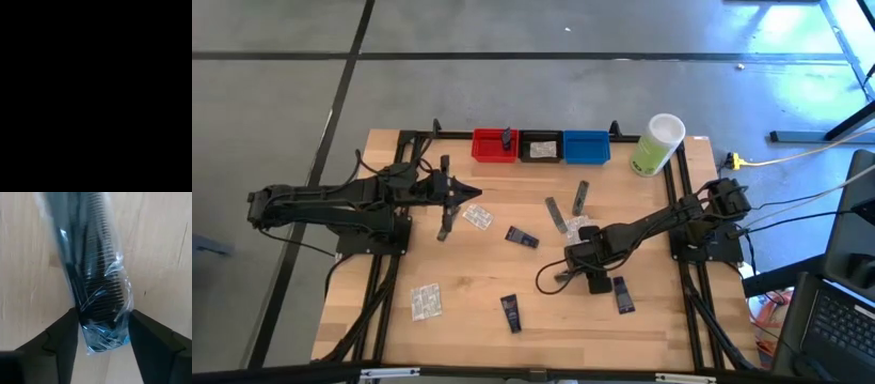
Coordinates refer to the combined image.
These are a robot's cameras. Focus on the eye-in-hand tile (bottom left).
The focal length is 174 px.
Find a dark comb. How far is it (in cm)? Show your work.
Pixel: (97, 283)
Edge pixels: (65, 273), (122, 254)
Span in the image = √((122 − 65)² + (273 − 254)²) = 60 px
True span ≈ 3.5 cm
Depth = focal length × true span ÷ span in the image = 174 × 3.5 ÷ 60 = 10.2 cm
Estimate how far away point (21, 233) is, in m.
0.099
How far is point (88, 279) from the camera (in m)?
0.097
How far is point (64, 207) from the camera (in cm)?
9.5
